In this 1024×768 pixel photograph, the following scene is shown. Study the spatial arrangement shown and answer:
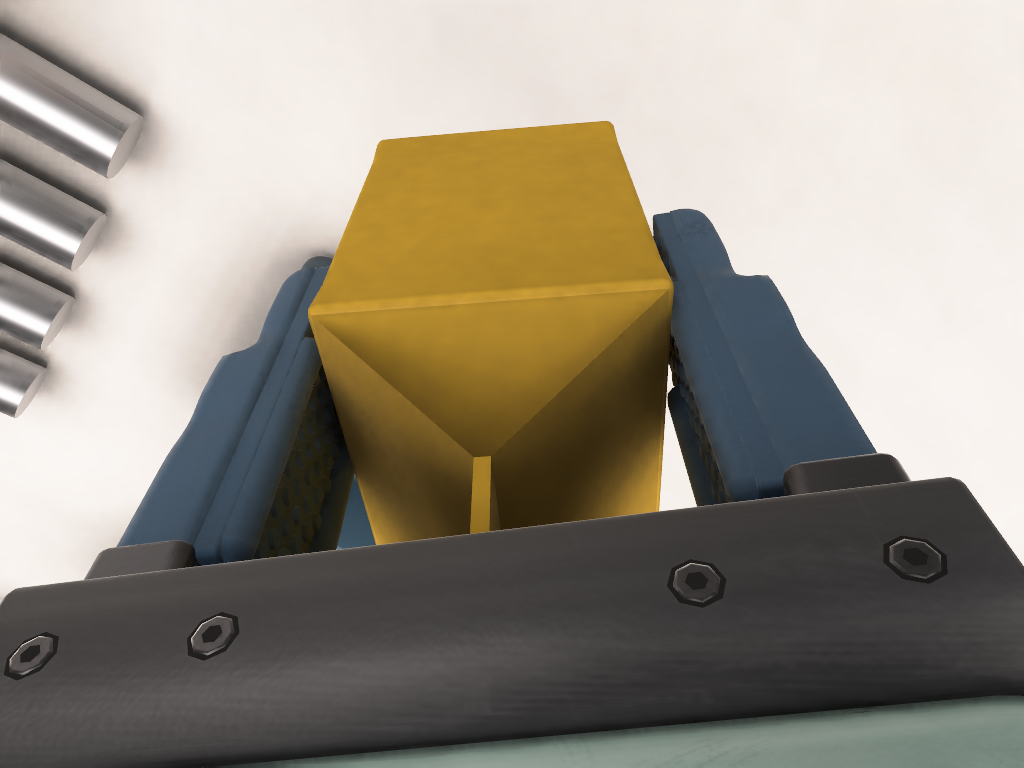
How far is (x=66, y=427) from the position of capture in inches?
15.28

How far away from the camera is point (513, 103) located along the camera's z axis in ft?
0.940

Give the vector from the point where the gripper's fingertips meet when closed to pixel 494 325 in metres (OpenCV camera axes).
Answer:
(0.000, 0.009, -0.043)

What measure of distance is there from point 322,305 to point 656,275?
0.053 m

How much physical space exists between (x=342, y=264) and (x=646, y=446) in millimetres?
62

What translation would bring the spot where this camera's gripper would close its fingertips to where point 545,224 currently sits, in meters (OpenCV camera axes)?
(0.008, -0.011, -0.023)

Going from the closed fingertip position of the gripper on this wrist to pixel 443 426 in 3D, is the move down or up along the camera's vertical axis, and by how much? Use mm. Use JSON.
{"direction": "down", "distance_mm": 24}

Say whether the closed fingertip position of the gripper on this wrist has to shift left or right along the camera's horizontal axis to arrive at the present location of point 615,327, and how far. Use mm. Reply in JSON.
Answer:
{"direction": "right", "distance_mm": 18}

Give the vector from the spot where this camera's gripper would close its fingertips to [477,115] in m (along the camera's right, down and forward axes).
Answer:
(-0.012, -0.090, 0.137)

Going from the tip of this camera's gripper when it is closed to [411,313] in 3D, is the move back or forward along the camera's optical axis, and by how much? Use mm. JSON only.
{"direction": "back", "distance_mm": 41}

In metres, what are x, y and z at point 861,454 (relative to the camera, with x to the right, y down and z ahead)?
(0.040, 0.008, 0.082)

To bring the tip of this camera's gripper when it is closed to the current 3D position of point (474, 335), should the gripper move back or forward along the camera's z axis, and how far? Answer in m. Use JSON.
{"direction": "back", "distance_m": 0.043}

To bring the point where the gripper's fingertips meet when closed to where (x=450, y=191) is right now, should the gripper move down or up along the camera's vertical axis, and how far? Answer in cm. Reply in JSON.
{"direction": "up", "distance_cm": 2.1}

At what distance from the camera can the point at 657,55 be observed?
276 mm

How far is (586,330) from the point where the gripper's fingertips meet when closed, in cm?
4.7

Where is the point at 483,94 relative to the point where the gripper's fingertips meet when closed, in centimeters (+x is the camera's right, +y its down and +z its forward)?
(-0.9, -9.7, 13.2)

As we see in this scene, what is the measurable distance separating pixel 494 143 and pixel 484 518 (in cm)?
11.5

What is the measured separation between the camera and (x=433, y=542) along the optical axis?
0.069 m

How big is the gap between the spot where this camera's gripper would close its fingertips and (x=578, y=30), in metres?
0.167

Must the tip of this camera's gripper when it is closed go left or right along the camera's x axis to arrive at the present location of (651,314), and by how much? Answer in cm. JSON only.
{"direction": "right", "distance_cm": 2.3}
